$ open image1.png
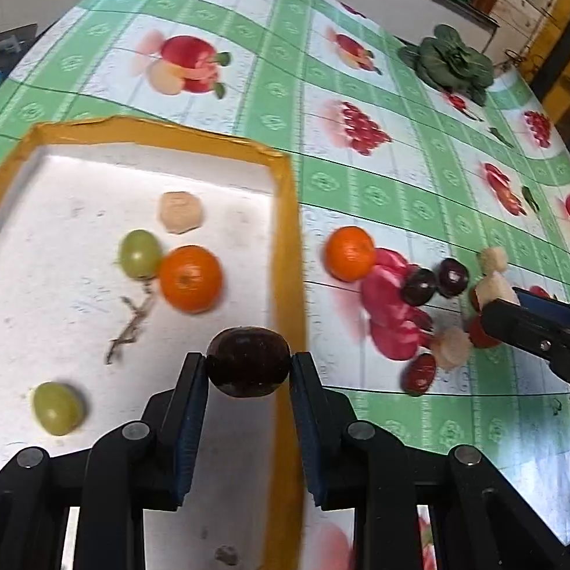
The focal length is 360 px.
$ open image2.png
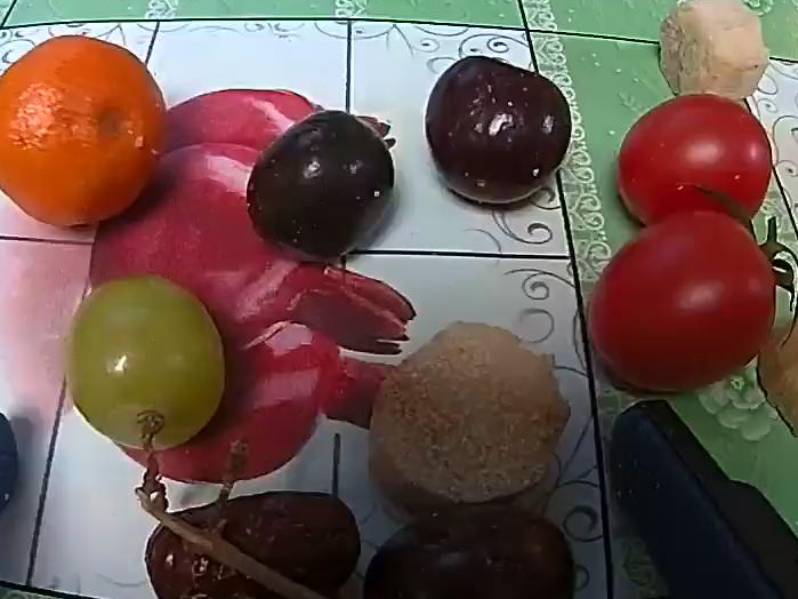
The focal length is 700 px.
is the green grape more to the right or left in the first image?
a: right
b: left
b: left
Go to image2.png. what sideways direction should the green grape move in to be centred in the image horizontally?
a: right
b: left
a: right
